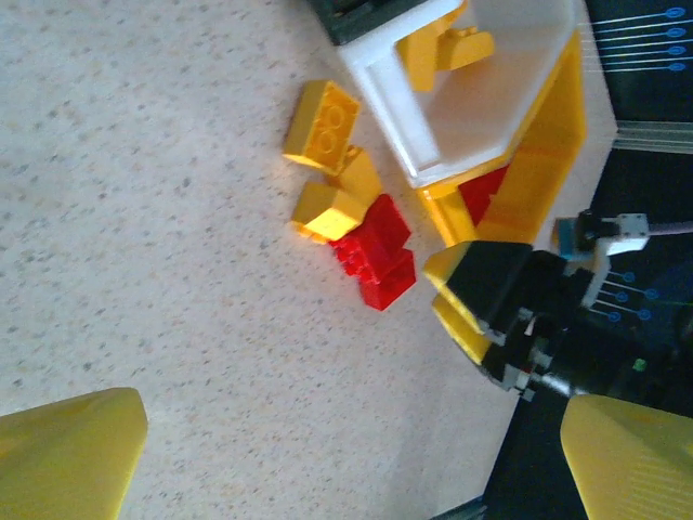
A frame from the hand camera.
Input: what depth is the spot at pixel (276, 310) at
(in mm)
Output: 290 millimetres.
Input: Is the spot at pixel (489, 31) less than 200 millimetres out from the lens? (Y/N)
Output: N.
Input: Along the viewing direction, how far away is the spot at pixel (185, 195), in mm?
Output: 223 millimetres.
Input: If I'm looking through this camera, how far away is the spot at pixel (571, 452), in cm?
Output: 9.0 centimetres.
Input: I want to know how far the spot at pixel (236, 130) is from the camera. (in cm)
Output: 23.4 centimetres.
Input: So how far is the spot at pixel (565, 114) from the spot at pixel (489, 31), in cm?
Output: 11.0 centimetres.
